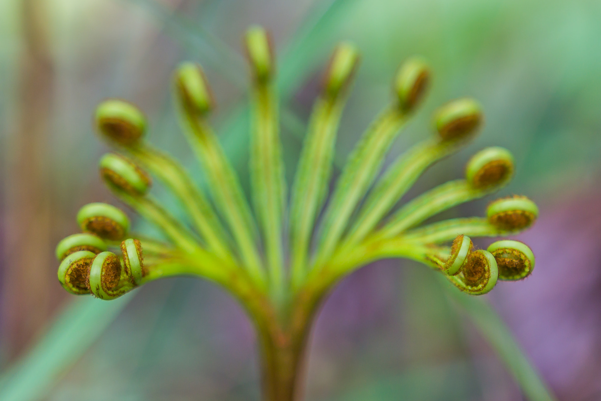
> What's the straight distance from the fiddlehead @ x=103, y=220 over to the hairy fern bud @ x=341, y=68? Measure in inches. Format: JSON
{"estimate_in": 1.4}
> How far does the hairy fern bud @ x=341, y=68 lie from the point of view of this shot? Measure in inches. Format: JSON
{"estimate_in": 4.6}
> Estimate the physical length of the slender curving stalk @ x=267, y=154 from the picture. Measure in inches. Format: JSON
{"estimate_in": 1.2}
